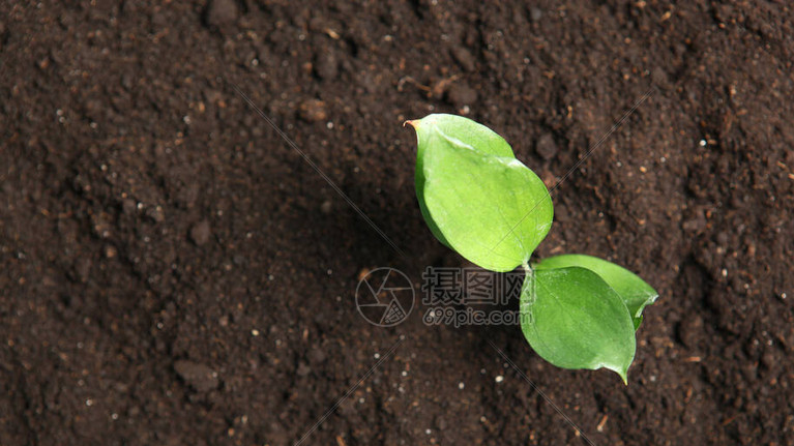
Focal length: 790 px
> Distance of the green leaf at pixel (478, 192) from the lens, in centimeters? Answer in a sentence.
From the viewpoint of this photo, the green leaf at pixel (478, 192) is 17.2 centimeters away.
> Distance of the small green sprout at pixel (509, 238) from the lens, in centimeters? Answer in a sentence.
From the viewpoint of this photo, the small green sprout at pixel (509, 238) is 18.0 centimeters away.
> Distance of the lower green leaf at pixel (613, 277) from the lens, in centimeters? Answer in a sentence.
From the viewpoint of this photo, the lower green leaf at pixel (613, 277) is 19.3 centimeters away.
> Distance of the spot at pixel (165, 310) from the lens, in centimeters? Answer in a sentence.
From the viewpoint of this photo, the spot at pixel (165, 310) is 20.2 centimeters away.
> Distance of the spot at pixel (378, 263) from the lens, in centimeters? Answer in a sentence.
From the viewpoint of this photo, the spot at pixel (378, 263) is 20.2 centimeters away.
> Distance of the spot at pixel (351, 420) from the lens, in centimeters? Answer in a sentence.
From the viewpoint of this photo, the spot at pixel (351, 420) is 20.4 centimeters away.
